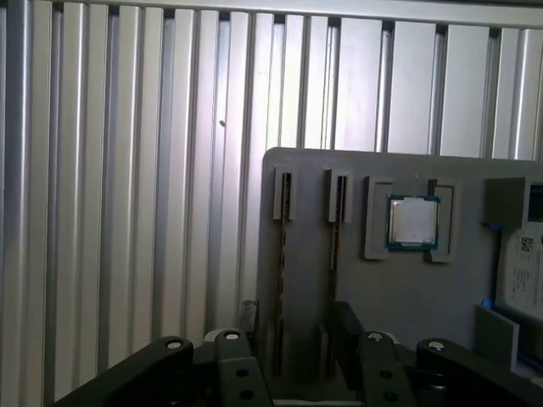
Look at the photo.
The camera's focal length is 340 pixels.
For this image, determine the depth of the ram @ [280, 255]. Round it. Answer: approx. 24 cm
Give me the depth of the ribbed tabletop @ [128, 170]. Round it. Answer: approx. 24 cm
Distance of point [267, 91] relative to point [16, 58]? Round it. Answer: approx. 18 cm
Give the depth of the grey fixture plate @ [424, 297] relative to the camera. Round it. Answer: approx. 24 cm
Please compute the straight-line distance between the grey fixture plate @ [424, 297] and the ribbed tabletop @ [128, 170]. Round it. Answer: approx. 23 cm
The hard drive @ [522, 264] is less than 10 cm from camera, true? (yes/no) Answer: no
